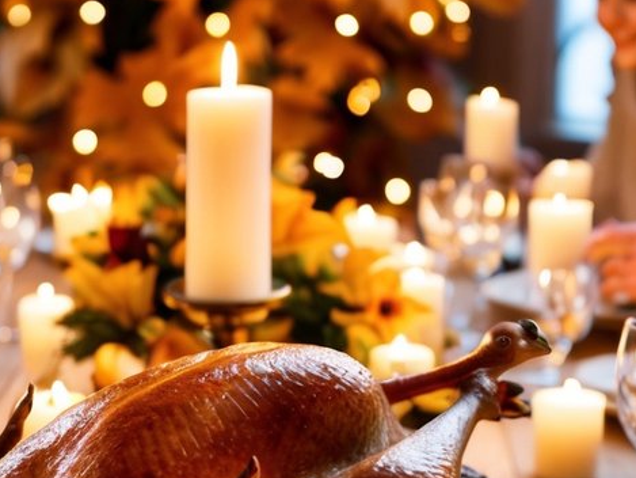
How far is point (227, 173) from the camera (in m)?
1.59
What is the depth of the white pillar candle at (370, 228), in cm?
230.3
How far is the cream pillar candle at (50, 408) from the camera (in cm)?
161.6
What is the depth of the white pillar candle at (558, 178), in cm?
287.1
